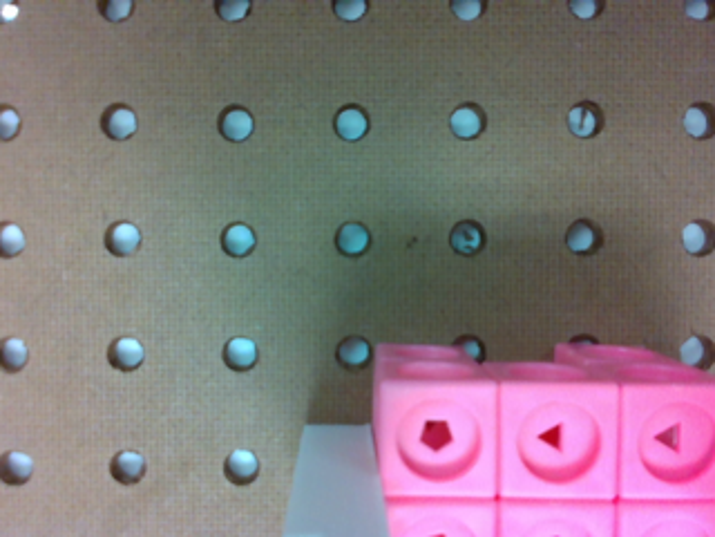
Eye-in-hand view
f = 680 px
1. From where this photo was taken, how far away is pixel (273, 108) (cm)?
14.9
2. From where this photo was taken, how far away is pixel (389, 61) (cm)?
14.9
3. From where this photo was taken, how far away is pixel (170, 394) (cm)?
15.2
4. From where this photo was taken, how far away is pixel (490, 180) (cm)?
15.0
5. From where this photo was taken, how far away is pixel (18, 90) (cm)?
14.9
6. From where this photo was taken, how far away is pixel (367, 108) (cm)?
14.9
